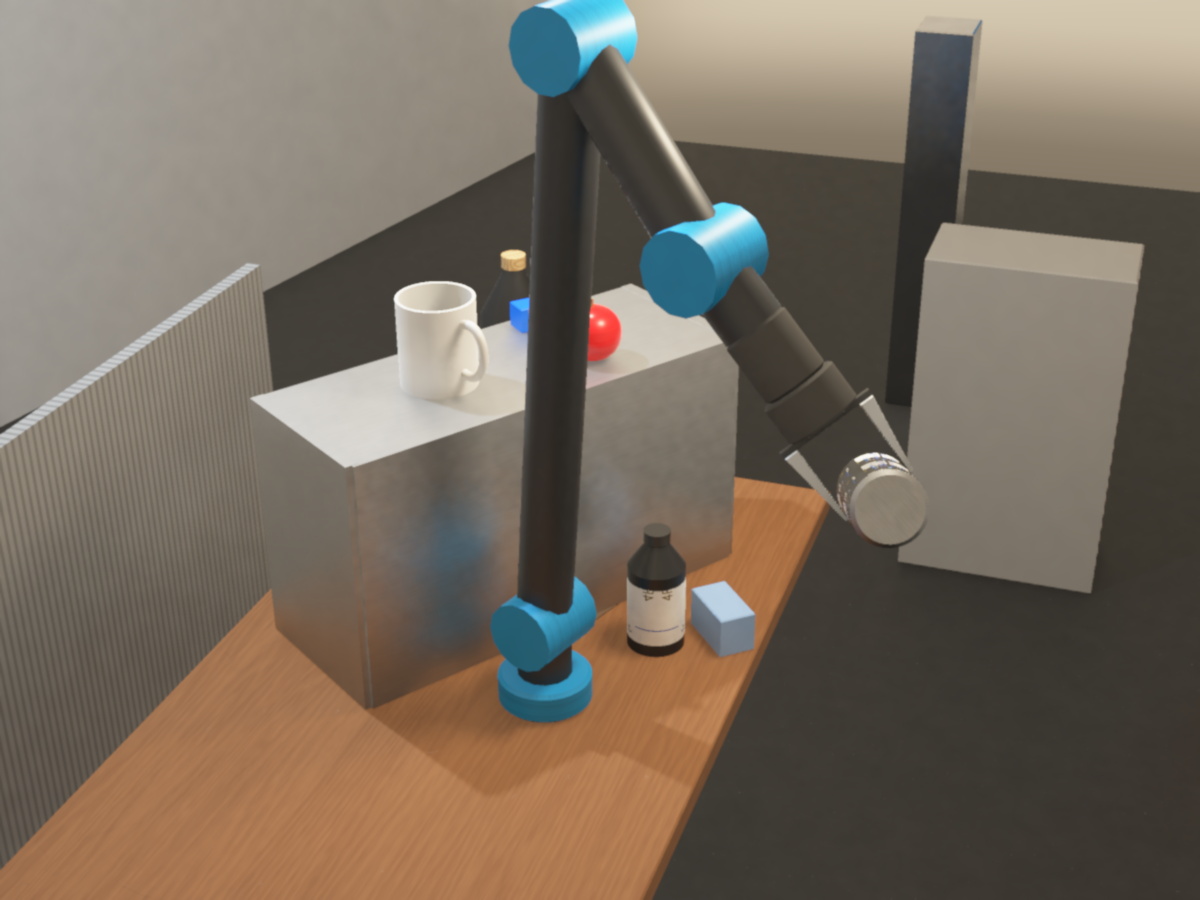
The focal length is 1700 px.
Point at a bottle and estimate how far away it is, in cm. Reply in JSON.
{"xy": [656, 595], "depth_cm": 184.5}
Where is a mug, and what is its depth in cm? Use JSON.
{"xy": [439, 340], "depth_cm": 176.6}
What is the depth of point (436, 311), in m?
1.753
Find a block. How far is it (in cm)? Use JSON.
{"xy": [722, 619], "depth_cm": 186.2}
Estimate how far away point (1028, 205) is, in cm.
599.9
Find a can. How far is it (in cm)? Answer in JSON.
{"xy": [883, 500], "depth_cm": 139.7}
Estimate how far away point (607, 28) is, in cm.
144.1
